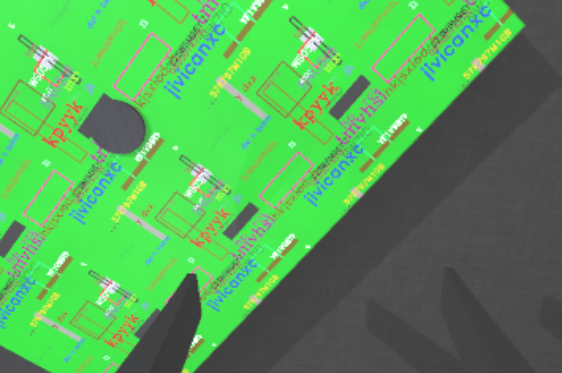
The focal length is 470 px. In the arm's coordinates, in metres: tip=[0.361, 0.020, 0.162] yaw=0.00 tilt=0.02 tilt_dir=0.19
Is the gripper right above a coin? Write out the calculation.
Coin: pixel (116, 127)
Where the gripper would land: (317, 211)
Gap right in the image ≈ -0.073 m
Gap up in the image ≈ 0.051 m
Image right, in the arm's axes = (cos(yaw), sin(yaw)) = (cos(0.00), sin(0.00)) = (1.000, 0.000)
Image up, in the arm's axes = (-sin(yaw), cos(yaw)) = (0.000, 1.000)
Move = gap right * image right + gap up * image up = -0.073 * (1.000, 0.000) + 0.051 * (0.000, 1.000) = (-0.073, 0.051) m
Target = tip + move = (0.361, 0.020) + (-0.073, 0.051) = (0.288, 0.071) m
Length of the move = sqrt((-0.073)^2 + 0.051^2) = 0.089 m
Lined up (within 0.02 m)? 0.089 >= 0.02, so no
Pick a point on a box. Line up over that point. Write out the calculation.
Box: pixel (222, 79)
Where the gripper would land: (317, 211)
Gap right in the image ≈ -0.033 m
Gap up in the image ≈ 0.067 m
Image right, in the arm's axes = (cos(yaw), sin(yaw)) = (cos(0.00), sin(0.00)) = (1.000, 0.000)
Image up, in the arm's axes = (-sin(yaw), cos(yaw)) = (0.000, 1.000)
Move = gap right * image right + gap up * image up = -0.033 * (1.000, 0.000) + 0.067 * (0.000, 1.000) = (-0.033, 0.067) m
Target = tip + move = (0.361, 0.020) + (-0.033, 0.067) = (0.328, 0.087) m
Length of the move = sqrt((-0.033)^2 + 0.067^2) = 0.075 m
Already lined up (within 0.02 m)? 0.075 >= 0.02, so no
